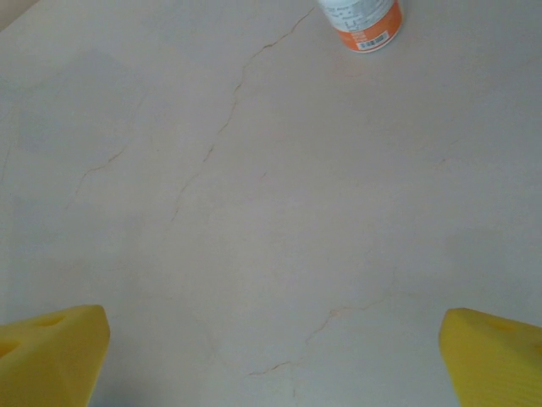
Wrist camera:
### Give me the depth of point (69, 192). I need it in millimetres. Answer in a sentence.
From the viewpoint of this photo, point (69, 192) is 396 millimetres away.

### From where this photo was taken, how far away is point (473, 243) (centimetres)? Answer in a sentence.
The estimated depth of point (473, 243) from the camera is 18.4 centimetres.

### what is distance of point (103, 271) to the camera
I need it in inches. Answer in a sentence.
In camera coordinates, point (103, 271) has a depth of 13.6 inches.

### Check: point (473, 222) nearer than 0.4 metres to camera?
yes

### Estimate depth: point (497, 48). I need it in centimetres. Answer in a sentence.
Relative to the camera, point (497, 48) sits at a depth of 18.8 centimetres.

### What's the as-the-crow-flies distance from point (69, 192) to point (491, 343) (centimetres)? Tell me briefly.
Straight-line distance, point (69, 192) to point (491, 343): 43.6 centimetres.

